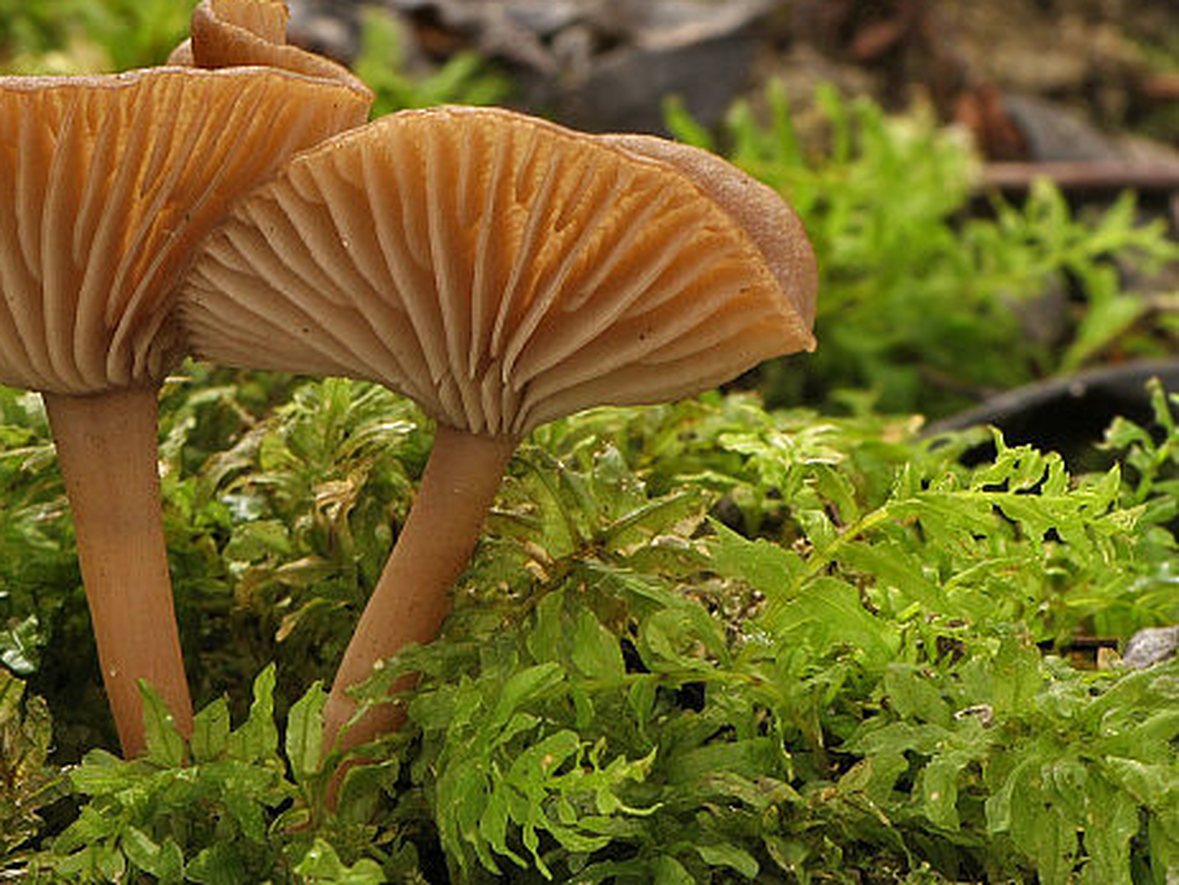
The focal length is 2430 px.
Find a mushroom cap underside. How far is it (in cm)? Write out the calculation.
Position in the image: (504, 271)
Endpoints: (192, 266), (815, 281)
Span in the image = √((815 − 192)² + (281 − 266)²) = 623 px
Physical span ≈ 3.8 cm
Distance = focal length × physical span / span in the image = 2430 × 3.8 / 623 = 14.8 cm
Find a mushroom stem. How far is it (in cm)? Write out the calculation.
Position in the image: (123, 549)
Endpoints: (98, 396), (144, 748)
Span in the image = √((144 − 98)² + (748 − 396)²) = 355 px
Physical span ≈ 2.4 cm
Distance = focal length × physical span / span in the image = 2430 × 2.4 / 355 = 16.4 cm
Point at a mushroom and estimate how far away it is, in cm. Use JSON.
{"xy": [47, 248], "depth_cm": 15.1}
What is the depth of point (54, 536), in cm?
18.8
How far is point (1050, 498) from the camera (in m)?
0.161
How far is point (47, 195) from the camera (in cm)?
15.0
